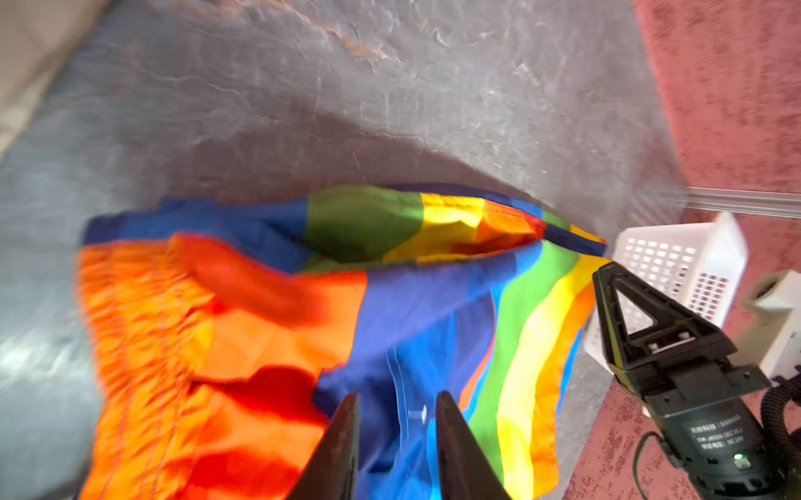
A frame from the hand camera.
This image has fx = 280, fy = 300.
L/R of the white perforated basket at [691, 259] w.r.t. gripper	right
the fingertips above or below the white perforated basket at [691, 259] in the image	below
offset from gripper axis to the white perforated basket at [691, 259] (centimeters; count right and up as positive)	[37.0, -8.1]
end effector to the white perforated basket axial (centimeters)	24.1
